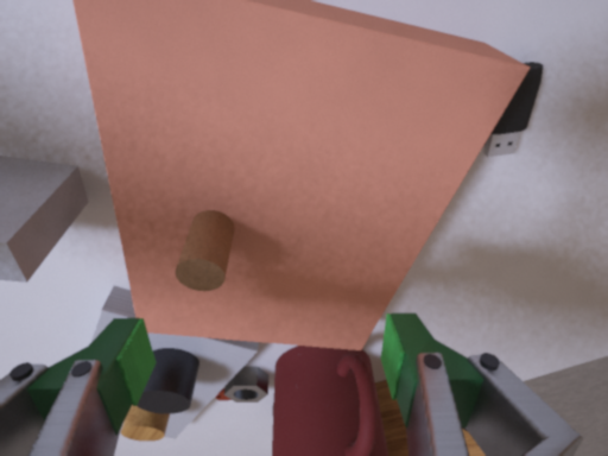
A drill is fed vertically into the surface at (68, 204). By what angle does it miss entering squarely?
90 deg.

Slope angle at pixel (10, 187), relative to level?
90 deg.

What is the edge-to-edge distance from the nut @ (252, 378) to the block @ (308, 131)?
9 centimeters.

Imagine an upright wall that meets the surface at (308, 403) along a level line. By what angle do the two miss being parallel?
0 deg.

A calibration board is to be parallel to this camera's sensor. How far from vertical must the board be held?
49 deg.

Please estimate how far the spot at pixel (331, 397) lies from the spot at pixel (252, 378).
8 centimeters.

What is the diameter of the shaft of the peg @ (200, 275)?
2 centimeters.

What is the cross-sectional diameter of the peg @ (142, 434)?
3 centimeters.

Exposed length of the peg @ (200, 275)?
3 centimeters.

